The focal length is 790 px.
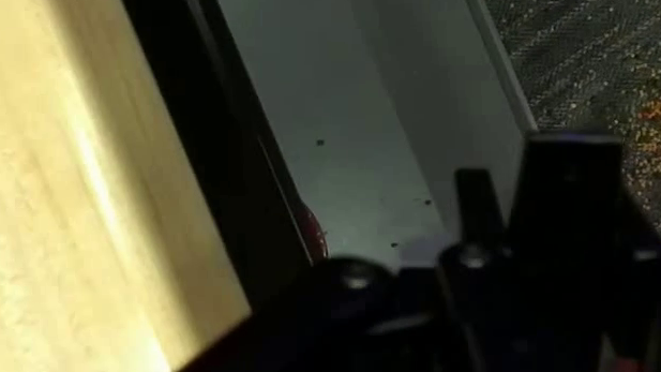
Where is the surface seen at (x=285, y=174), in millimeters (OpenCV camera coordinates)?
(-61, -17, 1104)

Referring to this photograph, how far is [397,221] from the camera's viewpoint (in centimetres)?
140.3

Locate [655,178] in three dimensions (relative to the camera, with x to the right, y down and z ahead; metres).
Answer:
(0.489, -0.011, 1.148)

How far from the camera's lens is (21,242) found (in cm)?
23.4

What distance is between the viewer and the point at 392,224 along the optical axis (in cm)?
140.9

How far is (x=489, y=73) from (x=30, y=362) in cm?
111.4

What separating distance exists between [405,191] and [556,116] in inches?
12.32

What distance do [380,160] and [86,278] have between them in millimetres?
1178

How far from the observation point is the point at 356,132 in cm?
140.3

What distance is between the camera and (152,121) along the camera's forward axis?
241 mm

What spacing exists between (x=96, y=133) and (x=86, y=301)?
0.155 ft

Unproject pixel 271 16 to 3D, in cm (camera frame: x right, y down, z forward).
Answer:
(-10.6, -30.8, 142.5)

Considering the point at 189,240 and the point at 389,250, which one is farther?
the point at 389,250

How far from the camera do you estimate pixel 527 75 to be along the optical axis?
1199 mm

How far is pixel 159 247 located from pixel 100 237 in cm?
1.6

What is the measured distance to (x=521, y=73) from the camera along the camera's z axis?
120.3cm

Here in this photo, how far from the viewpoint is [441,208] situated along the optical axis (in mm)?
1358

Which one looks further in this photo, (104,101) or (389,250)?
(389,250)

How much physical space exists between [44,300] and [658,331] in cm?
17.3

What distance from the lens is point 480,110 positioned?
128.8 centimetres
